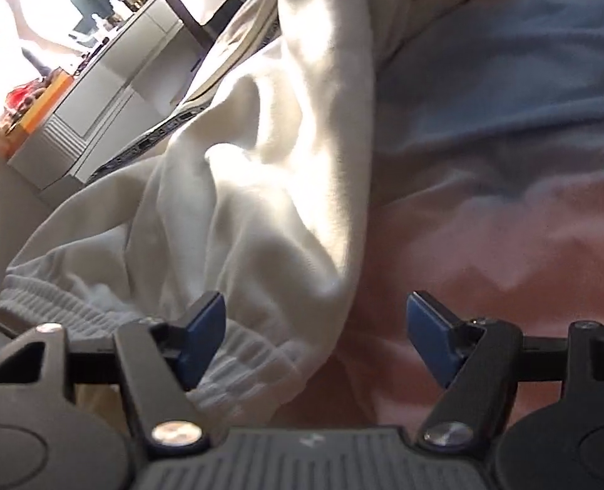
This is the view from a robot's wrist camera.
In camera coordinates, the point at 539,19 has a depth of 262 mm.
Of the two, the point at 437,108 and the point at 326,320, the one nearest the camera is the point at 326,320.
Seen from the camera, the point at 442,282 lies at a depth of 205 mm.
